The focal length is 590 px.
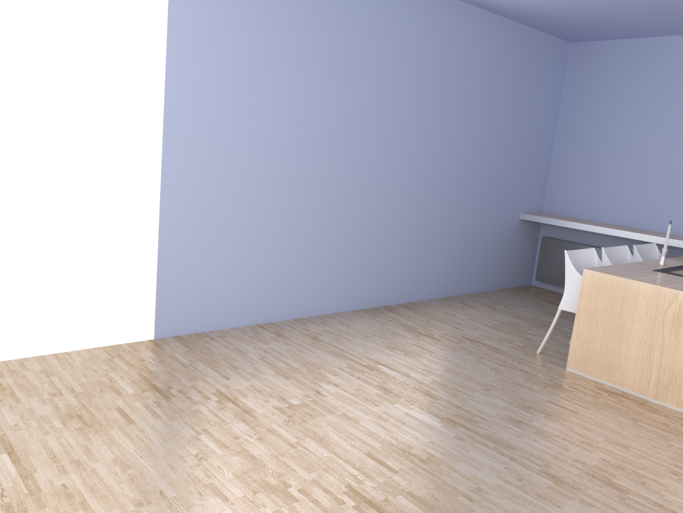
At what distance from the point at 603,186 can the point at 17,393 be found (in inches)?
221

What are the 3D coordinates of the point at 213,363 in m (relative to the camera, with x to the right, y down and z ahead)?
(-0.78, 0.65, 3.59)

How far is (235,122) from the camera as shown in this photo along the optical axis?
3955 mm

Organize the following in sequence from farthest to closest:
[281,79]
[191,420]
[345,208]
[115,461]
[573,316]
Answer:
[573,316] > [345,208] > [281,79] > [191,420] > [115,461]

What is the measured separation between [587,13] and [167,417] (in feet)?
15.5

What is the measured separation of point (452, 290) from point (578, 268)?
1.62 m

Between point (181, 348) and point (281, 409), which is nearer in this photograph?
point (281, 409)

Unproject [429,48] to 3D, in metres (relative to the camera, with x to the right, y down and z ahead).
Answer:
(0.75, -1.76, 5.01)

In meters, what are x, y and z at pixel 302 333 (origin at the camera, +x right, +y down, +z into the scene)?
(-0.28, 0.56, 4.31)

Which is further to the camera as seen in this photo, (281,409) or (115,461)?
(281,409)

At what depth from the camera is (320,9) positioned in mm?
4216

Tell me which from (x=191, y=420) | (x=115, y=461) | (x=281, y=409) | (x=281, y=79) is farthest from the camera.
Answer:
(x=281, y=79)

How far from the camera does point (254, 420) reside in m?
2.92

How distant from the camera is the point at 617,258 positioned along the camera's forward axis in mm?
4868

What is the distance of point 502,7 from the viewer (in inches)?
205

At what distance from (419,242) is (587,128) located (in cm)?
242

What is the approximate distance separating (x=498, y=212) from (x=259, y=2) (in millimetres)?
3364

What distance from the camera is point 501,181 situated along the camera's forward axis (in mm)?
6075

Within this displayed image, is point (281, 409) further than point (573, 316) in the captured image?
No

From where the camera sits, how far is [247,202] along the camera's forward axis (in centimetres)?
415

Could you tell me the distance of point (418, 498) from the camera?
239 centimetres

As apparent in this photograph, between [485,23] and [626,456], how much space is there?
4.00 metres

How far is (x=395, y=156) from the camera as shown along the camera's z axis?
5003 millimetres
